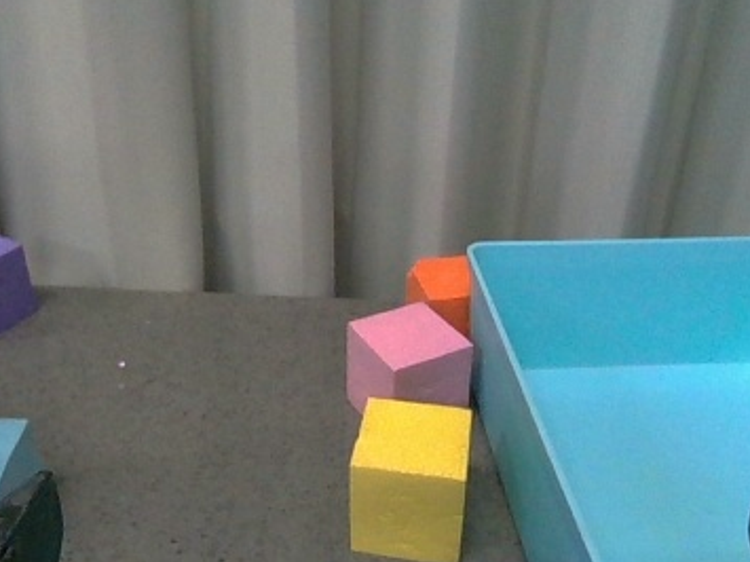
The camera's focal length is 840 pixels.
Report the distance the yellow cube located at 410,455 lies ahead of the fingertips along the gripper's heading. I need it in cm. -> 26.4 cm
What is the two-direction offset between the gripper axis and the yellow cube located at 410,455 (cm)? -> 3.8 cm right and 21.6 cm down
